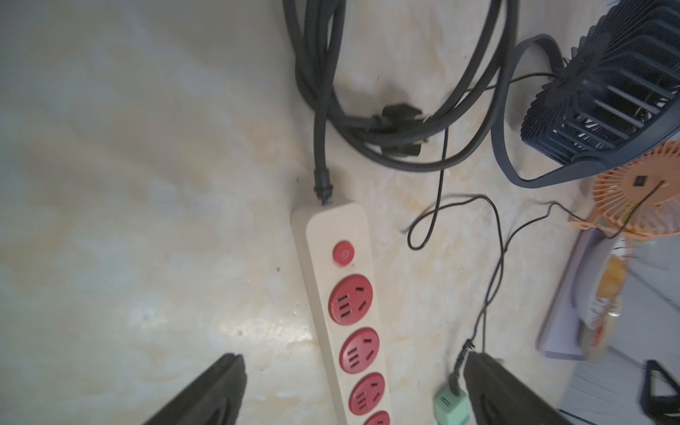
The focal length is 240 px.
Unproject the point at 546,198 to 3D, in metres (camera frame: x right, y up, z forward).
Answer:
(0.287, 0.036, 0.344)

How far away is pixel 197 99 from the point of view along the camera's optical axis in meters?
0.128

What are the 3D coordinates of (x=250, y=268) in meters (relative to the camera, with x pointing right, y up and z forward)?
(-0.065, -0.028, 0.161)

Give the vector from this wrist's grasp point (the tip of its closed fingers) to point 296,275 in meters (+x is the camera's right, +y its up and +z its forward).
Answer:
(-0.038, 0.014, 0.083)

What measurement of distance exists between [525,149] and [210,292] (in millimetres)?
358

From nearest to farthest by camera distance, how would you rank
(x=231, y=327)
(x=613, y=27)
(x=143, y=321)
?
1. (x=143, y=321)
2. (x=231, y=327)
3. (x=613, y=27)

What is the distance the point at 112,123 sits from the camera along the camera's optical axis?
0.114 metres

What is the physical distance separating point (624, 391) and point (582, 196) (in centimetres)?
57.0

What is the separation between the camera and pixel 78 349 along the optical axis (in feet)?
0.411

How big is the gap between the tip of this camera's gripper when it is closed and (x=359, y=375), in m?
0.117

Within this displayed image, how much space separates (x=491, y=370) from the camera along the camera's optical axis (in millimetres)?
78

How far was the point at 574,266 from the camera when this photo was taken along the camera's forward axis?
0.435 meters

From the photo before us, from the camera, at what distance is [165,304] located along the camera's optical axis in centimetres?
14.1

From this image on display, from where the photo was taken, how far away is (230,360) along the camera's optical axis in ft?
0.279

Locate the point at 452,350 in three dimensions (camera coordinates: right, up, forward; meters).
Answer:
(0.134, -0.152, 0.305)

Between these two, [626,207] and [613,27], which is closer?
[613,27]

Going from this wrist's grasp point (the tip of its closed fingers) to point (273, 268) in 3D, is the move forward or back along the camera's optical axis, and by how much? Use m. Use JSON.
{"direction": "forward", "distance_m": 0.073}

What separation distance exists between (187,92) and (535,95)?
347 millimetres

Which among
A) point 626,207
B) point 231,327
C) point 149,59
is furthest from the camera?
point 626,207

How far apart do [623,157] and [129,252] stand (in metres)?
0.344

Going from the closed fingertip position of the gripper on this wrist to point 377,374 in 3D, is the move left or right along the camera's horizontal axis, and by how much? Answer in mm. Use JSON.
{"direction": "right", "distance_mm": 25}

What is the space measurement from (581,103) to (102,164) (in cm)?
31.9

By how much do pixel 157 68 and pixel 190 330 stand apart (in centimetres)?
14.0

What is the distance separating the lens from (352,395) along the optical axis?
192 mm

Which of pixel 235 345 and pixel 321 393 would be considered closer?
pixel 235 345

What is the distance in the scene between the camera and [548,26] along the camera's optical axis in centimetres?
26.2

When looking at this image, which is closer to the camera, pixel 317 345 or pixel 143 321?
pixel 143 321
